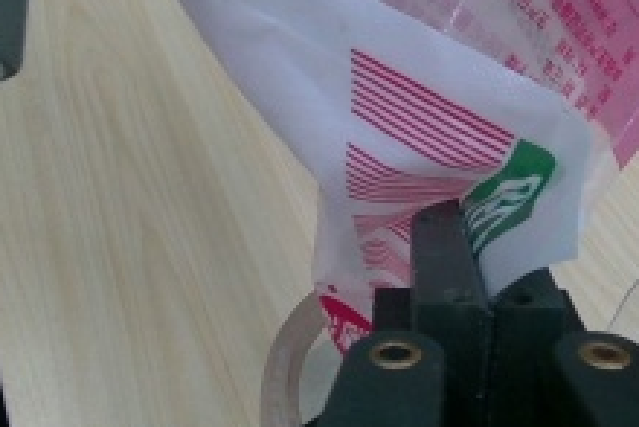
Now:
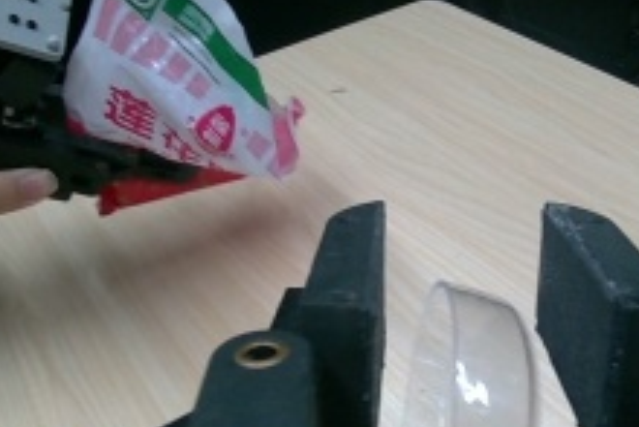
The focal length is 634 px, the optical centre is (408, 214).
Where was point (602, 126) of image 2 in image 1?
out of view
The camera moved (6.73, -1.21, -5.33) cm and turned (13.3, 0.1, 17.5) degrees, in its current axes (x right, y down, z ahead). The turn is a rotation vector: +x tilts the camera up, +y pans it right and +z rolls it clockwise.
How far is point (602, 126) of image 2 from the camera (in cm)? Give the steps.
Same point in image 1: out of view, so can't triangulate
Estimated depth ≈ 54.5 cm
